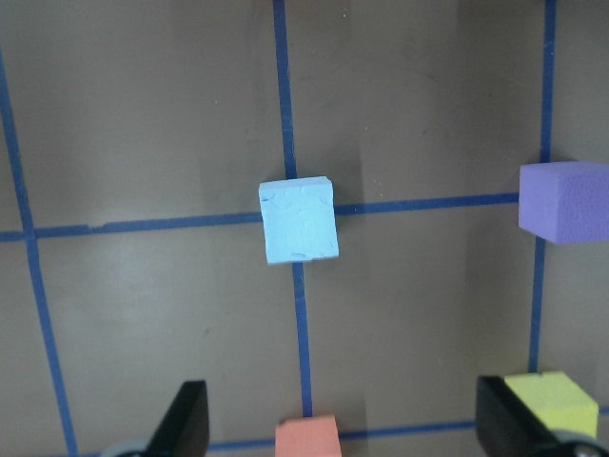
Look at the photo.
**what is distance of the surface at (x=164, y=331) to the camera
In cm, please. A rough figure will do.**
43cm

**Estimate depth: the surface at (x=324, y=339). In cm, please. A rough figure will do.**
44cm

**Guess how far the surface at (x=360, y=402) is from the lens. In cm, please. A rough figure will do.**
46cm

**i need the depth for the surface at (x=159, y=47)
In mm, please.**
378mm

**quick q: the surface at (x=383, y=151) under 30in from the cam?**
yes

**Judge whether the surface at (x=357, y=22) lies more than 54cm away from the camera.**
no

